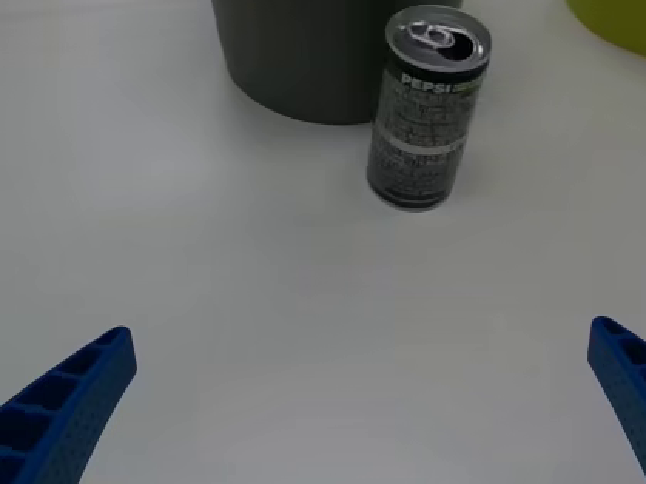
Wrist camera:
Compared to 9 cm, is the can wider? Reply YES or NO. NO
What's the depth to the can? Approx. 28.1 cm
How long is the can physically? Approx. 11.4 cm
